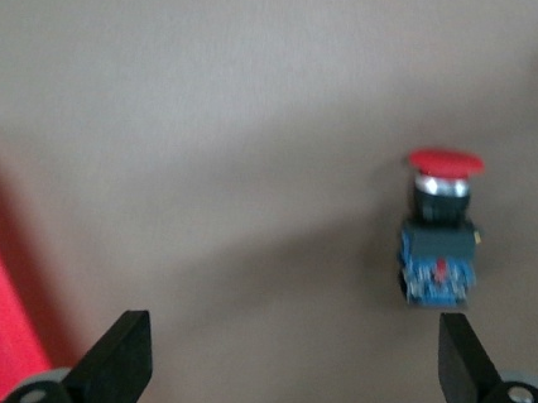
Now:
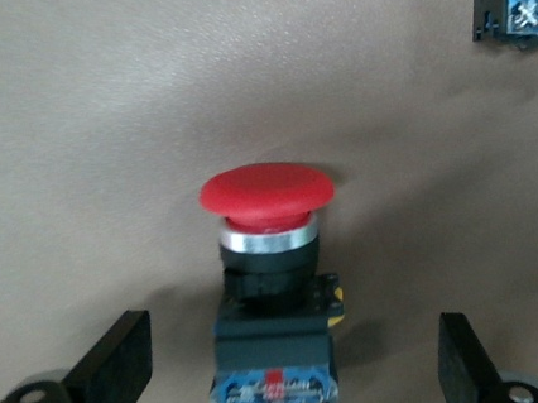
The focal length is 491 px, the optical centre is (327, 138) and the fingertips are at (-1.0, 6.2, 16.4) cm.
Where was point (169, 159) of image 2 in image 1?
[377, 138]
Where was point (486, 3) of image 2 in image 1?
out of view
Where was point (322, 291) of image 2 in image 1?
[466, 224]
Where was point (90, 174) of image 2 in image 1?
[318, 144]
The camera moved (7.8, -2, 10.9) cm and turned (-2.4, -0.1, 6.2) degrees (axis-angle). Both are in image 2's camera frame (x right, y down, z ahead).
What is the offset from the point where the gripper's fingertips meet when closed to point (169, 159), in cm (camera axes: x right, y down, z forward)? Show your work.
Same point in image 1: (377, 138)
Lens distortion: small
Without the rotation = (377, 138) rotated by (2.4, 0.1, -6.2) degrees = (377, 112)
Shift in x = 377 − 169 = 208 px
Pixels from centre = 377 − 327 = 50 px
Depth = (focal length × move right − pixels from centre × move ahead) / shift = (491 × 7.8 − 50 × 10.9) / 208 = (3829.8 − 545) / 208 = 3284.8 / 208 = 15.8 cm
Right of the camera = (x − centre x) × depth / focal length = (169 − 327) × 15.8 / 491 = -5.1 cm
Down from the camera = (y − centre y) × depth / focal length = (159 − 138) × 15.8 / 491 = 0.7 cm
Offset = (right, down, depth) − fingertips = (-5.1, 0.7, 15.8) − (-1.0, 6.2, 16.4) = (-4.1, -5.5, -0.6) cm
Between the fingers? no
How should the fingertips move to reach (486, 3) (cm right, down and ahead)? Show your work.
Same point in image 1: out of view, so can't triangulate
Depth ≈ 14.6 cm
Right of the camera = (x − centre x) × depth / focal length = (486 − 327) × 14.6 / 491 = 4.7 cm
Down from the camera = (y − centre y) × depth / focal length = (3 − 138) × 14.6 / 491 = -4.0 cm
Offset = (right, down, depth) − fingertips = (4.7, -4.0, 14.6) − (-1.0, 6.2, 16.4) = (5.7, -10.2, -1.8) cm
Between the fingers? no
